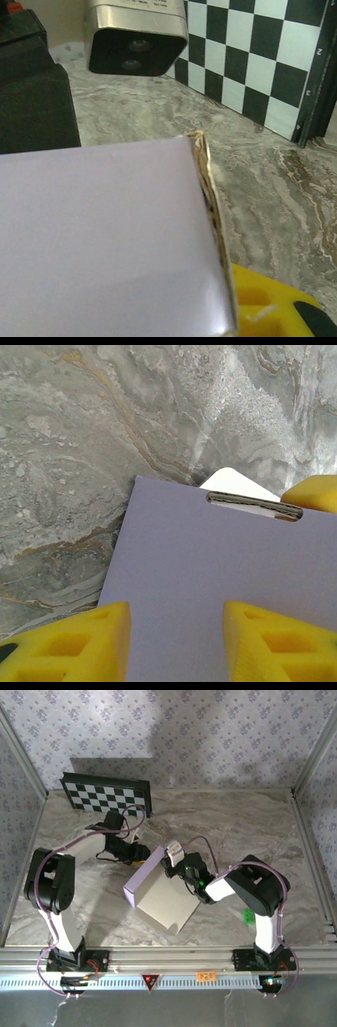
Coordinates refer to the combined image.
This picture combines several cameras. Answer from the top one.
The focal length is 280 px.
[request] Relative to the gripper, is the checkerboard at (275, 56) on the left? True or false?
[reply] false
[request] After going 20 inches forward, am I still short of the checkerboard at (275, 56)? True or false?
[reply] false
